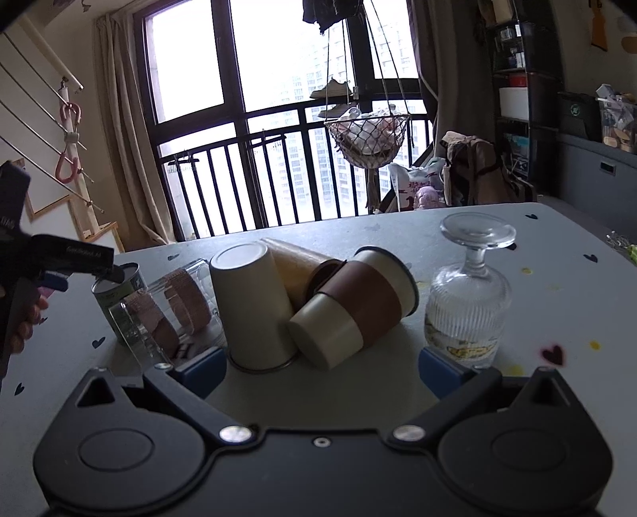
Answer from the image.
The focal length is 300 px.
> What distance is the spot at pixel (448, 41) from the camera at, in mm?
1246
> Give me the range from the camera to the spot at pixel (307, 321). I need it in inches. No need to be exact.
9
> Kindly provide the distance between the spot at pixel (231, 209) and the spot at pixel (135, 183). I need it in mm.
741
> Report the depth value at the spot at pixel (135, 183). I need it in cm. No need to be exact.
166
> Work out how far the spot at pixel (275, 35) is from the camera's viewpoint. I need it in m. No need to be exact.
1.43
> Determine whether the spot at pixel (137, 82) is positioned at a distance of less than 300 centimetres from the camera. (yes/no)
yes
